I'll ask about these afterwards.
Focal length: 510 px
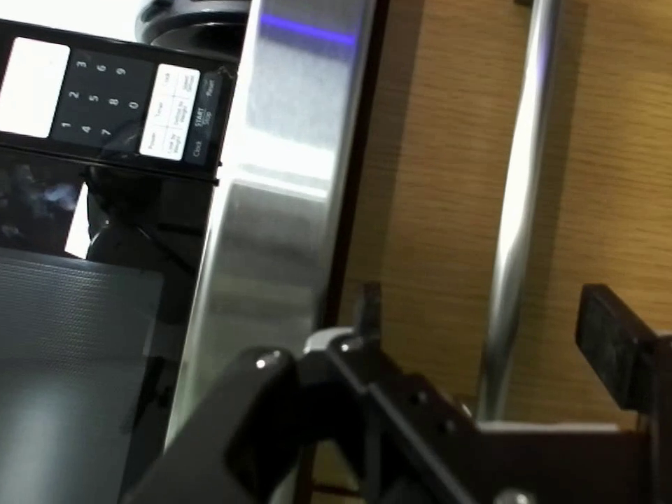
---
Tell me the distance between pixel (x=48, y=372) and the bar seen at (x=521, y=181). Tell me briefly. Around 33.1 centimetres.
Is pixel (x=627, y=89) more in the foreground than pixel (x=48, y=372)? Yes.
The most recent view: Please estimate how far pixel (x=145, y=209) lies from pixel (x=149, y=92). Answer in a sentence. It comes to 8.2 centimetres.
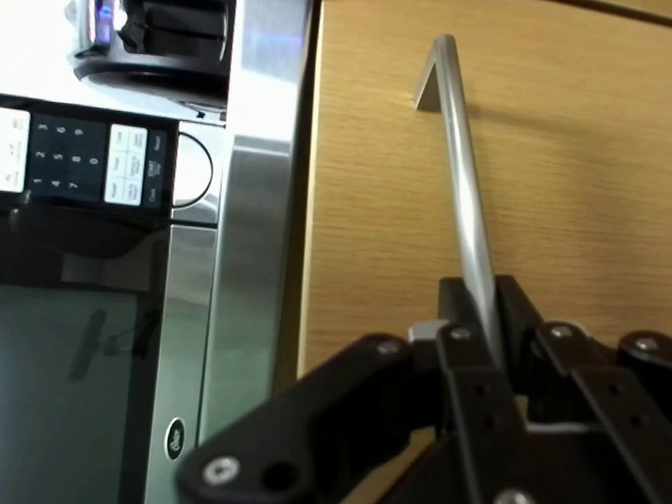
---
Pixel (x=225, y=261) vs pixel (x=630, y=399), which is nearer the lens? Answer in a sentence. Pixel (x=630, y=399) is closest.
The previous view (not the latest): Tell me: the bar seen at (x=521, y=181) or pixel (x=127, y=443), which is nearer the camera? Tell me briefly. Looks like the bar seen at (x=521, y=181).
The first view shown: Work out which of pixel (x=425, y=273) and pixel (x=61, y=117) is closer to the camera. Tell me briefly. Closer: pixel (x=425, y=273)
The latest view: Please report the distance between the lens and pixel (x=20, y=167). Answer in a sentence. The depth is 45.4 centimetres.
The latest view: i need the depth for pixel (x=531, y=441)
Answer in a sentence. Its depth is about 8.1 centimetres.
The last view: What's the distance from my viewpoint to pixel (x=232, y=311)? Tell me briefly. Roughly 28.6 centimetres from the viewpoint.
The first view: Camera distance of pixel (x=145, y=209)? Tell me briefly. Maybe 36.3 centimetres.
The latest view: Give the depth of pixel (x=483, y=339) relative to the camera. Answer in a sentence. The depth is 12.2 centimetres.
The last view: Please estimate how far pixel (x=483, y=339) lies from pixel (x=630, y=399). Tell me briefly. About 3.8 centimetres apart.
